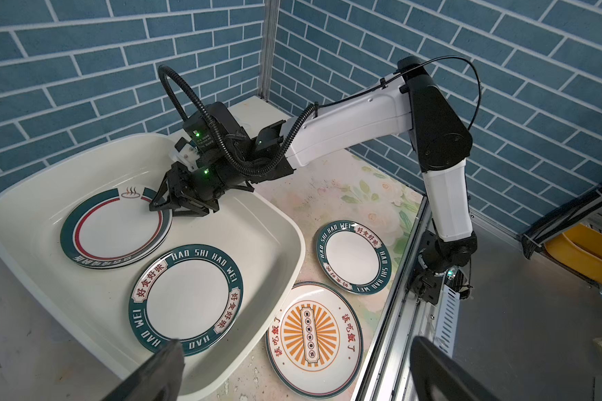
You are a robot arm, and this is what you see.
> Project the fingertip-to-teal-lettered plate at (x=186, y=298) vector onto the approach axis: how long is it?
0.236 m
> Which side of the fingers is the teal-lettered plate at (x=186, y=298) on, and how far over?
left: 0.186 m
